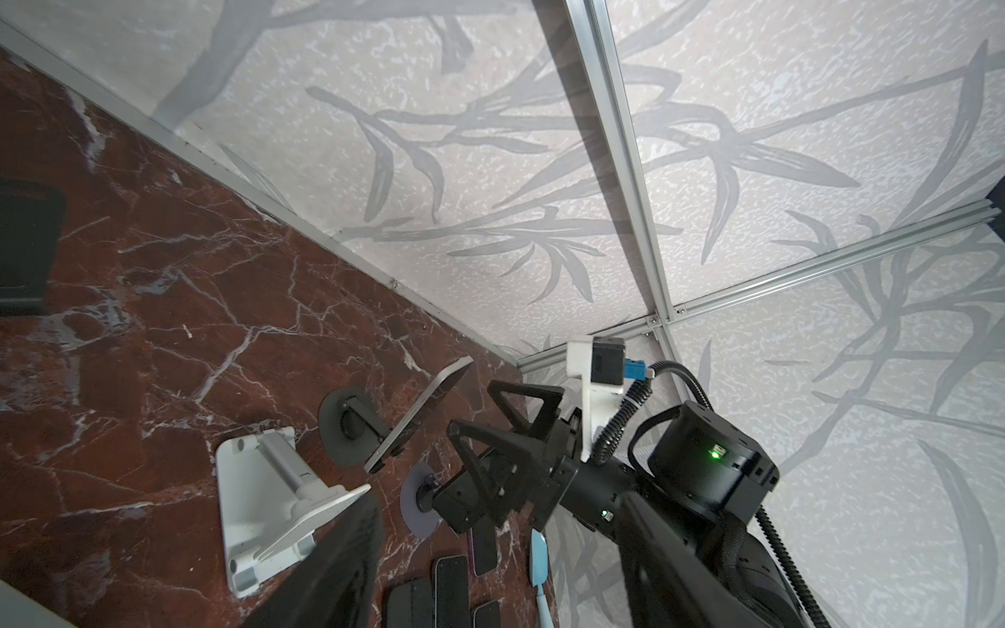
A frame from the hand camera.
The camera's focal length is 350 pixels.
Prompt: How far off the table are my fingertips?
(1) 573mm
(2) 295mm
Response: 2

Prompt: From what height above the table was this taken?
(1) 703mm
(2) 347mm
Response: 2

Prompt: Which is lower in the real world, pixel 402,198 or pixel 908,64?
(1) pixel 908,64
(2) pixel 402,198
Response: 2

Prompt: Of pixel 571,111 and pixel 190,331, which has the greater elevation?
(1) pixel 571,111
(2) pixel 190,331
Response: 1

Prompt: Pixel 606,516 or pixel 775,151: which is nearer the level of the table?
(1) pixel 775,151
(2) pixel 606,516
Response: 2

